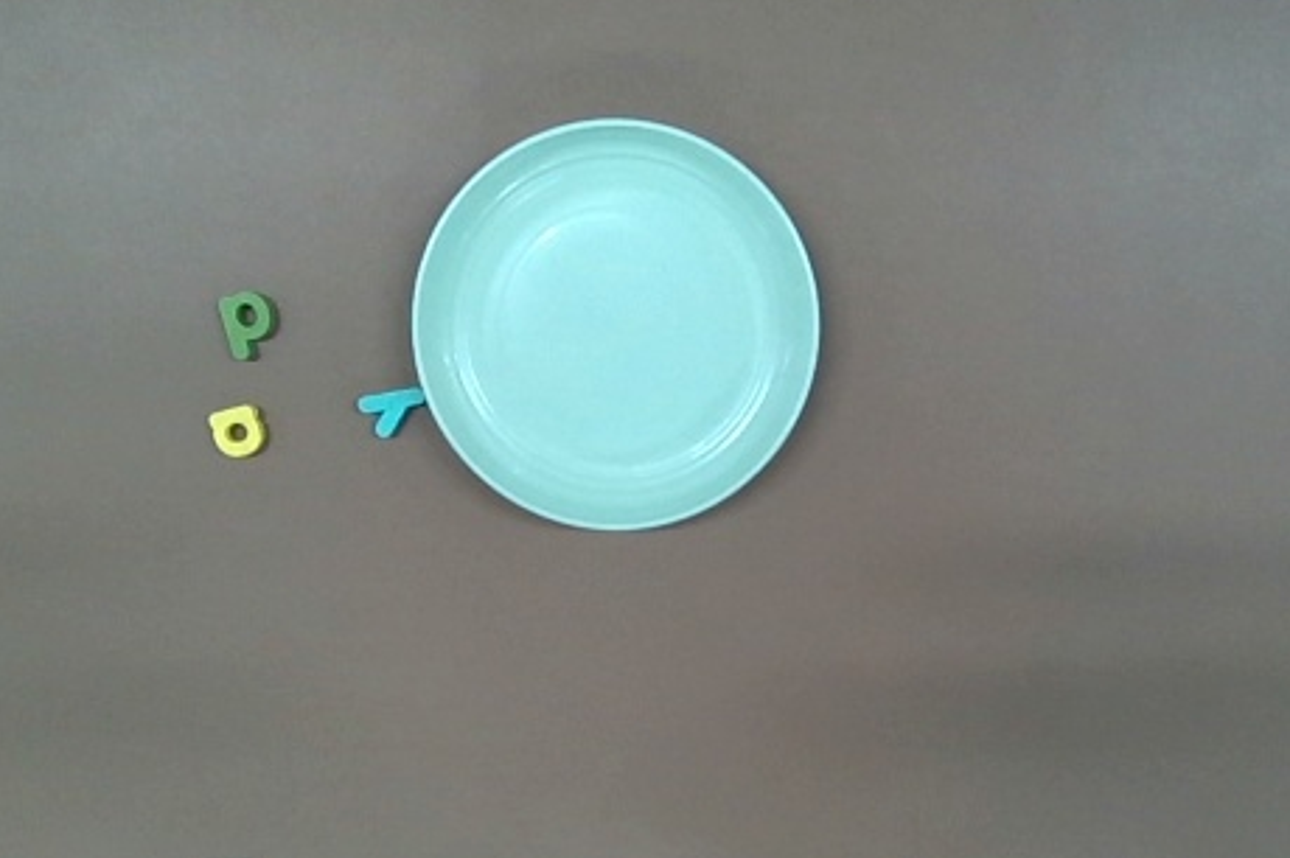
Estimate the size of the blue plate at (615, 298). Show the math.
Physical size ≈ 19.6 cm
Edges: (615, 121), (615, 528)
Apparent size = 528 - 121 = 407 px
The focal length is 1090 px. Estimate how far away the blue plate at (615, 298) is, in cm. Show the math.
Distance from the camera = focal length × physical size / apparent size = 1090 × 19.6 / 407 = 52.5 cm
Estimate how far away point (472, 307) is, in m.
0.54
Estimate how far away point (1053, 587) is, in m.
0.58
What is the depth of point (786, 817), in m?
0.60
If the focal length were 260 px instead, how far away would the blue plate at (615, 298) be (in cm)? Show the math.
Distance from the camera = focal length × physical size / apparent size = 260 × 19.6 / 407 = 12.5 cm
